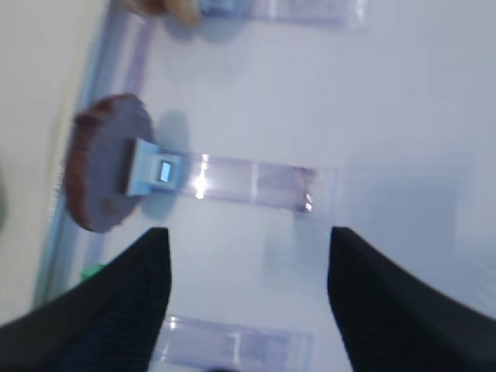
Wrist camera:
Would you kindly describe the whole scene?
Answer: A pale surface holds several clear, strip-like pieces, and a brown round disc sits on the left next to a small light blue piece. Parts of other objects show at the edges, including something tan at the top and a bit of green at the lower left. Two dark gripper fingers reach in from the bottom, and the image is rather blurry.
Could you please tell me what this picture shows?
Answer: It is a blurry close-up of a brown, round, patty-like disc beside a small light blue piece and clear strips on a pale surface, with two dark gripper fingers in the foreground.
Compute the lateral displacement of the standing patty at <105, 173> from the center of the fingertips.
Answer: Roughly 83 millimetres left.
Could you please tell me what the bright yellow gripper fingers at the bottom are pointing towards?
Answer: The gripper fingers are actually dark, not bright yellow, and they point up towards the pale surface.
